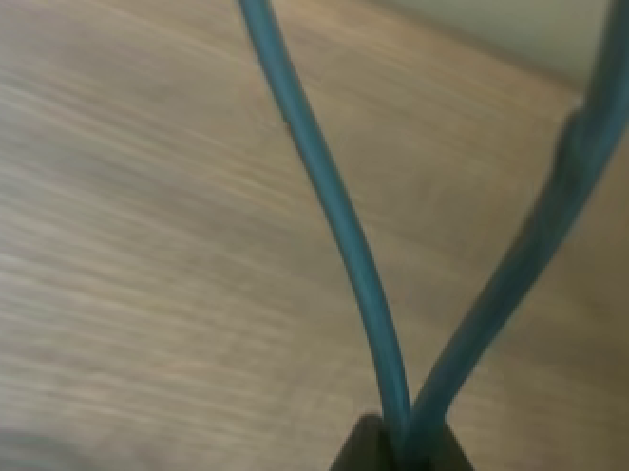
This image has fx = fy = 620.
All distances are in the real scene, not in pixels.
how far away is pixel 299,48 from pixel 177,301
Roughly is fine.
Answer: Pixel 299,48 lies at a distance from pixel 177,301 of about 11 centimetres.
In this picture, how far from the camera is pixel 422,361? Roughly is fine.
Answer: Along the camera's viewing axis, pixel 422,361 is 23 centimetres out.
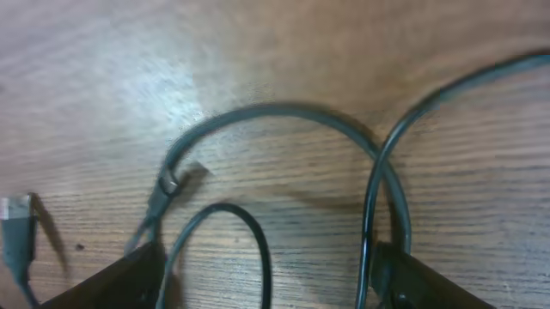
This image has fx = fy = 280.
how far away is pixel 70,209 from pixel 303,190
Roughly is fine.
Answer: Pixel 70,209 lies at a distance from pixel 303,190 of about 13 centimetres.
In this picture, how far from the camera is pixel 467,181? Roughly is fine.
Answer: Along the camera's viewing axis, pixel 467,181 is 9 centimetres out.
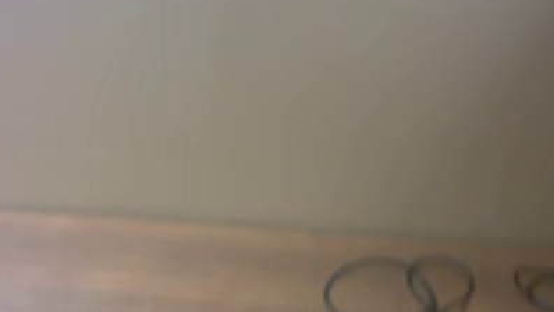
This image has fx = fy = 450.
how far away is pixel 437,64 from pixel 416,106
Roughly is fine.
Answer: Pixel 437,64 lies at a distance from pixel 416,106 of about 6 centimetres.
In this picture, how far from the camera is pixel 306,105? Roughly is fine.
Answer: Along the camera's viewing axis, pixel 306,105 is 63 centimetres out.
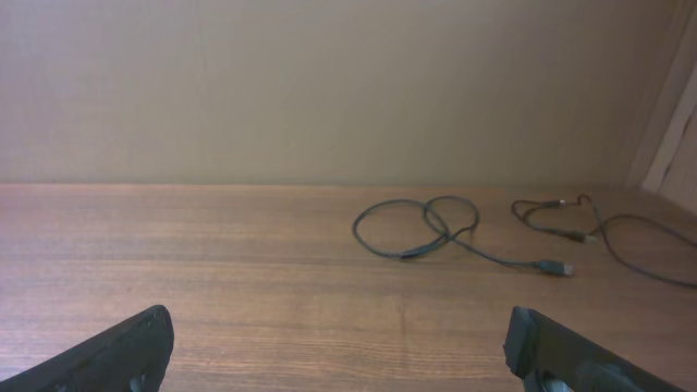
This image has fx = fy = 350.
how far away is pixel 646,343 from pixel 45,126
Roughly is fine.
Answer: Pixel 646,343 lies at a distance from pixel 45,126 of about 88 centimetres.
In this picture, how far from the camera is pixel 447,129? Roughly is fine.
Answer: Along the camera's viewing axis, pixel 447,129 is 60 centimetres out.
